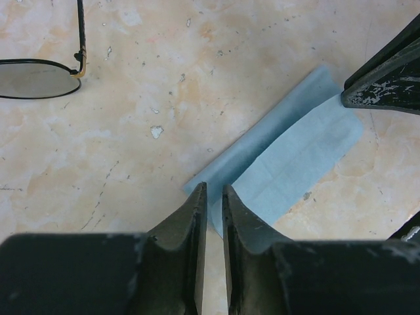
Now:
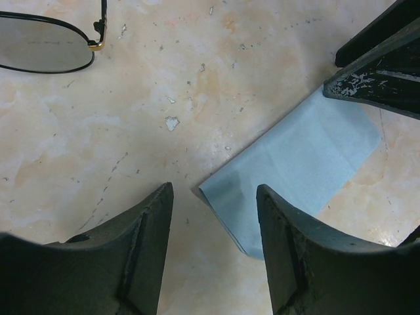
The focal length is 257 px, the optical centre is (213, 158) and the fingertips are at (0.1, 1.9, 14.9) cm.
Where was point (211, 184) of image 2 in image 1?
[194, 184]
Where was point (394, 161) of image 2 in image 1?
[385, 150]
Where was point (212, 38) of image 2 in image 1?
[191, 48]
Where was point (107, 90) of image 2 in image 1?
[98, 107]
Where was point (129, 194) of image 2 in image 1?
[122, 197]
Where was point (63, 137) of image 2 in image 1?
[63, 151]
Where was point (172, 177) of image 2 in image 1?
[159, 180]
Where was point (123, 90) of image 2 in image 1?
[112, 106]
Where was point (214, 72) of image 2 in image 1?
[194, 80]
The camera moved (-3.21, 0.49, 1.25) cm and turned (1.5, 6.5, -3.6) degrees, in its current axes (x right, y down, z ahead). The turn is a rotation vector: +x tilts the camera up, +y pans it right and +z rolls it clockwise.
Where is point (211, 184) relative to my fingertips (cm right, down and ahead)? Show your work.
Same point in image 1: (194, 184)
Lens distortion: small
With the camera's turn undone = (194, 184) rotated by (-1.5, -6.5, 3.6) degrees = (162, 189)
Shift in x = 162 − 211 = -49 px
Pixels from centre = 162 − 213 = -51 px
Depth = (focal length × move right − pixels from centre × move ahead) ÷ shift = (257 × (-3.21) − (-51) × 1.25) ÷ (-49) = (-824.97 − (-63.75)) ÷ (-49) = -761.22 ÷ (-49) = 15.5 cm
Right of the camera = (x − centre x) × depth ÷ focal length = (211 − 213) × 15.5 ÷ 257 = -0.1 cm
Down from the camera = (y − centre y) × depth ÷ focal length = (184 − 158) × 15.5 ÷ 257 = 1.6 cm
From the fingertips = (right, down, depth) − fingertips = (-0.1, 1.6, 15.5) − (0.1, 1.9, 14.9) = (-0.2, -0.3, 0.6) cm
Between the fingers? maybe
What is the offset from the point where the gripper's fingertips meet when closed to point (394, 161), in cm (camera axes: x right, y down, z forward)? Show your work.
Same point in image 1: (385, 150)
Lens distortion: small
With the camera's turn undone = (385, 150) rotated by (-1.5, -6.5, 3.6) degrees = (346, 166)
Shift in x = 346 − 394 = -48 px
Pixels from centre = 346 − 213 = 133 px
Depth = (focal length × move right − pixels from centre × move ahead) ÷ shift = (257 × (-3.21) − 133 × 1.25) ÷ (-48) = (-824.97 − 166.25) ÷ (-48) = -991.22 ÷ (-48) = 20.7 cm
Right of the camera ≈ 14.8 cm
Down from the camera ≈ 0.2 cm
From the fingertips = (right, down, depth) − fingertips = (14.8, 0.2, 20.7) − (0.1, 1.9, 14.9) = (14.7, -1.7, 5.8) cm
Between the fingers? no
